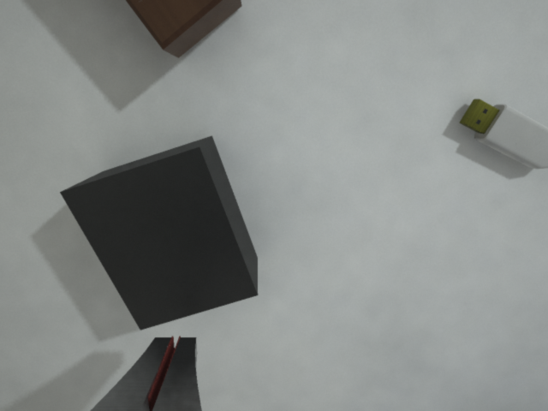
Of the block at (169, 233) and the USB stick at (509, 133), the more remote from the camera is the USB stick.
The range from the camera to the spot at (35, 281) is 16.5 cm.
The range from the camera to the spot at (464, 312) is 18.9 cm.
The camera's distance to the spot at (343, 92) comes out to 14.1 cm.
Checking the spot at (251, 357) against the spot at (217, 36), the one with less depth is the spot at (217, 36).
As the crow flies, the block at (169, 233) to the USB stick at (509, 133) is 16.0 cm.
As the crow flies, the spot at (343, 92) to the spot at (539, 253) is 15.0 cm.
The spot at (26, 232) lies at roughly 15.5 cm from the camera.
